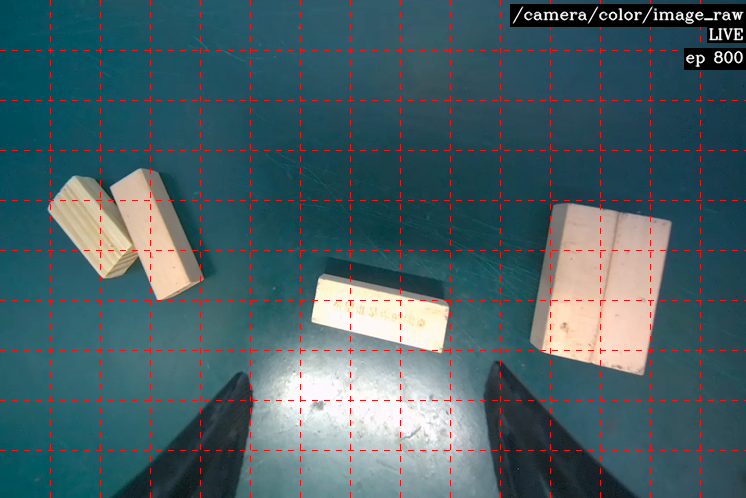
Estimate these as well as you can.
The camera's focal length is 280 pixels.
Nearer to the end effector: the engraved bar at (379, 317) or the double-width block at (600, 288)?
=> The engraved bar
